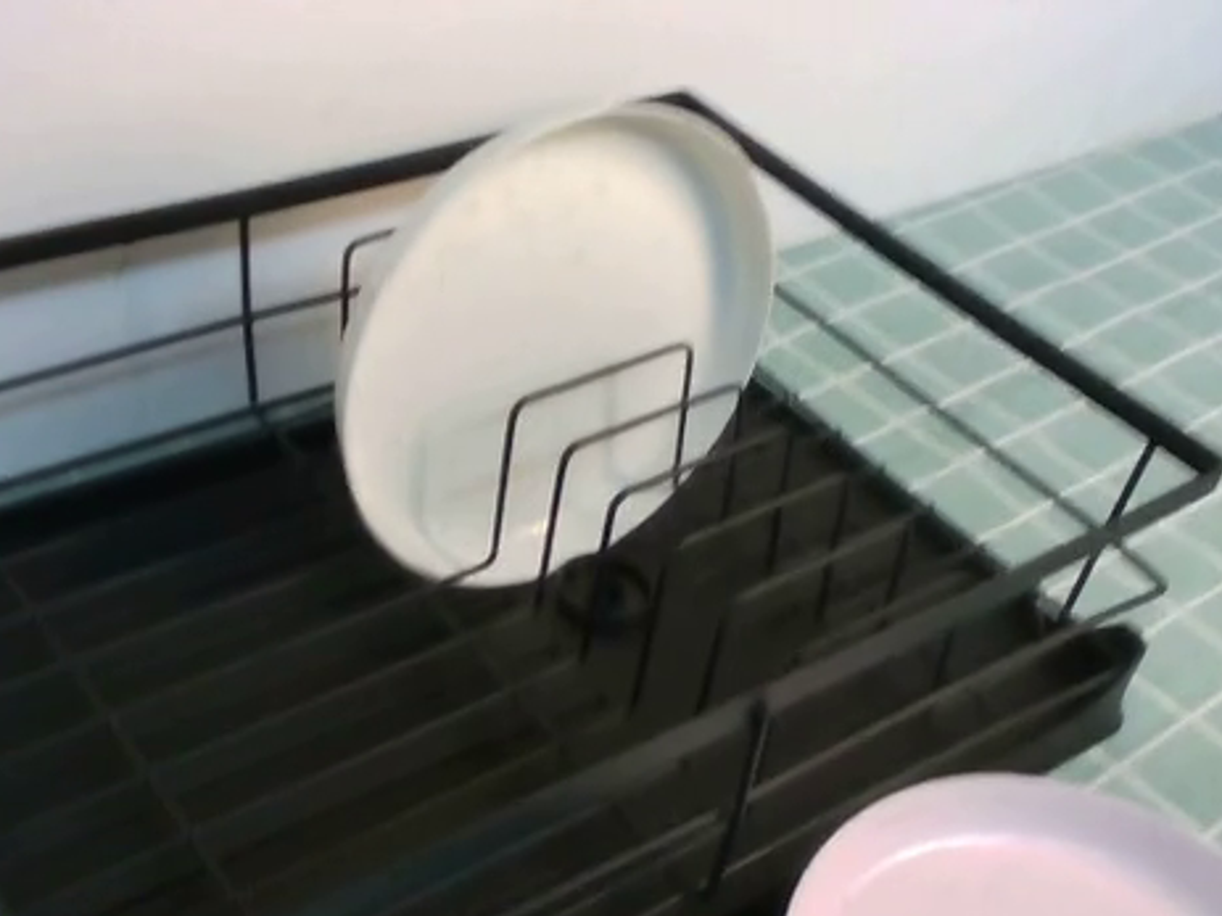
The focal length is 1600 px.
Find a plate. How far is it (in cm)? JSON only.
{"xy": [584, 244], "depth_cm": 53.9}
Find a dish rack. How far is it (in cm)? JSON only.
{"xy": [267, 838], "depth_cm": 52.0}
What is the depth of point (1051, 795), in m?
0.544
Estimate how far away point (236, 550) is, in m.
0.614
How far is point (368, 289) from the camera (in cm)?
49.5
